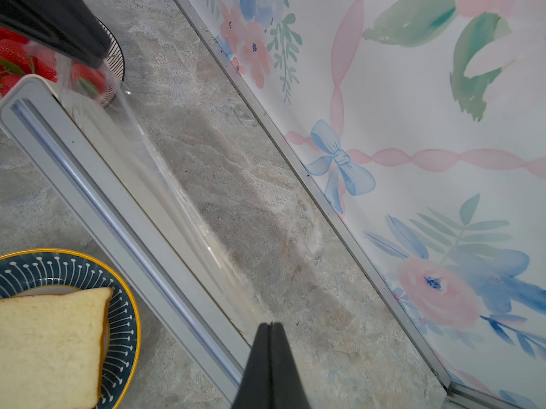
What's the depth of the spot at column 214, row 165 in this frame?
(A) 22.8 cm
(B) 13.2 cm
(C) 67.7 cm
(D) 39.3 cm
Answer: D
Where along the depth axis is the plate located at column 128, row 301, counting from the camera?
(A) 28.6 cm
(B) 50.8 cm
Answer: A
The spot at column 406, row 89 — depth?
(A) 27.3 cm
(B) 12.8 cm
(C) 58.6 cm
Answer: A
Measure the plate located at column 128, row 301 to the spot at column 355, row 345, straight line.
(A) 36.7 cm
(B) 17.9 cm
Answer: A
How far back from the spot at column 271, row 392 is the spot at column 461, row 179 along the optical axis?
(A) 78.7 cm
(B) 21.7 cm
(C) 11.4 cm
(D) 41.3 cm
Answer: B
In this picture, how far from the camera is the spot at column 355, row 345?
(A) 65.5 cm
(B) 40.7 cm
(C) 105.3 cm
Answer: B
How far do you reckon the spot at column 214, row 165 is from the spot at column 371, row 80?
(A) 15.5 cm
(B) 9.1 cm
(C) 26.4 cm
(D) 5.4 cm
Answer: C
Report the depth value at the spot at column 39, row 191.
(A) 14.9 cm
(B) 30.2 cm
(C) 7.4 cm
(D) 3.6 cm
Answer: B
